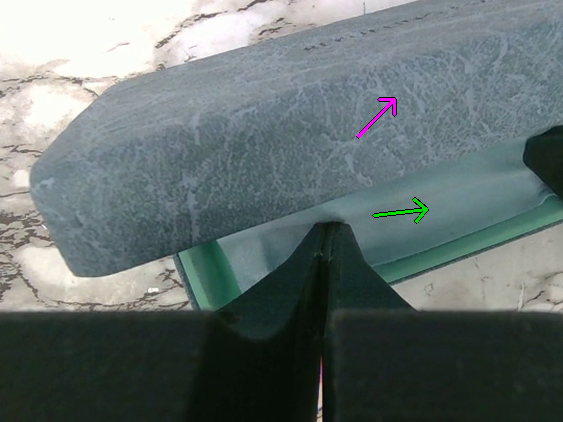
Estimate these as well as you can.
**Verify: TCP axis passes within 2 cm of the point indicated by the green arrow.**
No.

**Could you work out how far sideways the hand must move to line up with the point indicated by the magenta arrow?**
1.3 cm right, approximately.

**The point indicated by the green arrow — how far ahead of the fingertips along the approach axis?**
About 1.3 cm along the axis.

